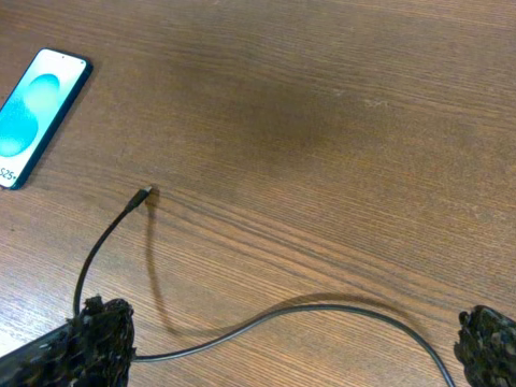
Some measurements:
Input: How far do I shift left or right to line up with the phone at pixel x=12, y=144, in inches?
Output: 12.1 inches left, approximately.
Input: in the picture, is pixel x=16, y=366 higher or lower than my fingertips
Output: In the picture, pixel x=16, y=366 appears lower than the fingertips.
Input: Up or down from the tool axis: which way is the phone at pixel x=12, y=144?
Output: The gripper should go down.
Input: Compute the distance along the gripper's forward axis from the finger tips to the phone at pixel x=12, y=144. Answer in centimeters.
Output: Roughly 27.8 centimeters ahead of the tips.
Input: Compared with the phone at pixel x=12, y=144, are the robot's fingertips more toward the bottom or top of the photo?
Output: The robot's fingertips are nearer the bottom of the photo than the phone at pixel x=12, y=144.
